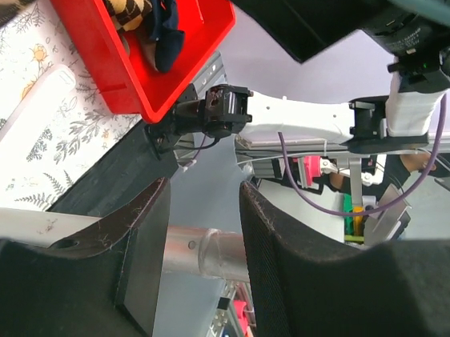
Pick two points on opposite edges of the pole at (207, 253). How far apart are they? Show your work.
Actual size ≈ 2.2 cm
Endpoints: (205, 277), (211, 228)
Apparent size = sqrt((211 - 205)^2 + (277 - 228)^2) = 49 px
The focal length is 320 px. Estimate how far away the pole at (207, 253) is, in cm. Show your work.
Distance from the camera = focal length * actual size / apparent size = 320 * 2.2 / 49 = 14.4 cm
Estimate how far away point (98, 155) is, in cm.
43.3
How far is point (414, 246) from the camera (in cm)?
3.4
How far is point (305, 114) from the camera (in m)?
0.541
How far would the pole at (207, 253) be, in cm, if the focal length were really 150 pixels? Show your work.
Distance from the camera = focal length * actual size / apparent size = 150 * 2.2 / 49 = 6.7 cm
